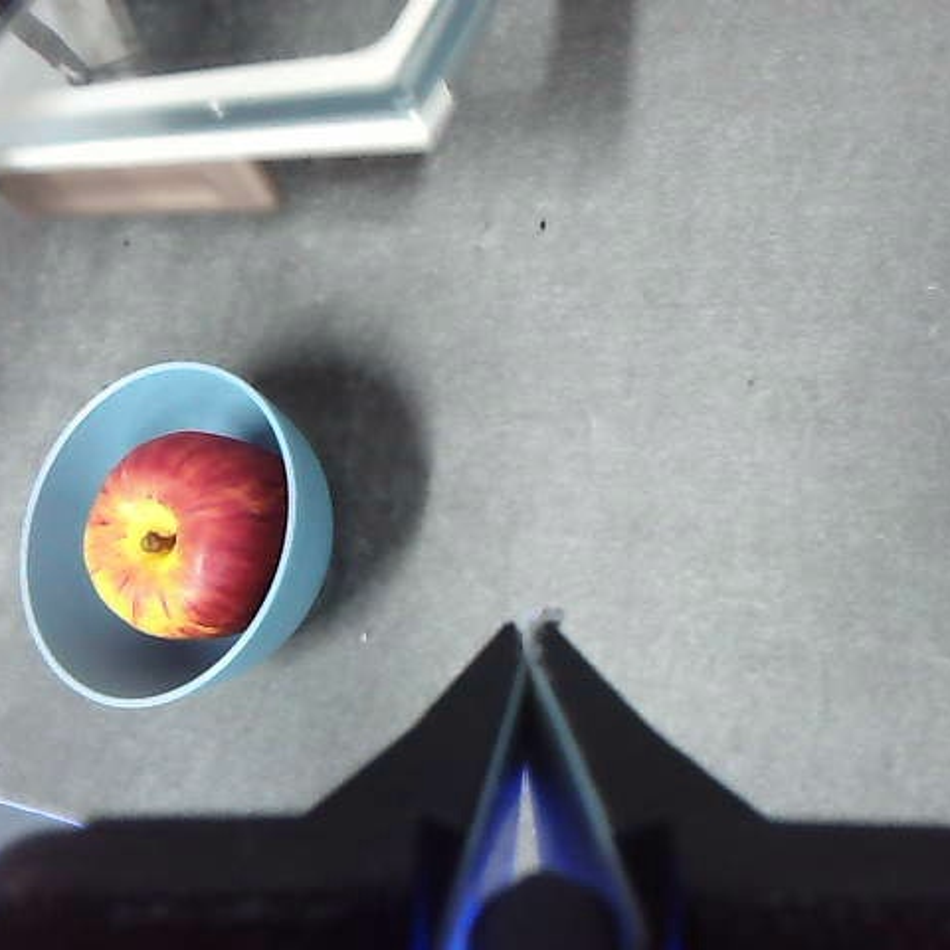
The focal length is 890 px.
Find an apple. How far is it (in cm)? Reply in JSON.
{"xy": [189, 515], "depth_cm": 29.6}
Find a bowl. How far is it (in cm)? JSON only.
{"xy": [113, 664], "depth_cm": 32.8}
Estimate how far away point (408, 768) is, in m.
0.087
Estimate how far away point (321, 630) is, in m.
0.345
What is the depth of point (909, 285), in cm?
28.7
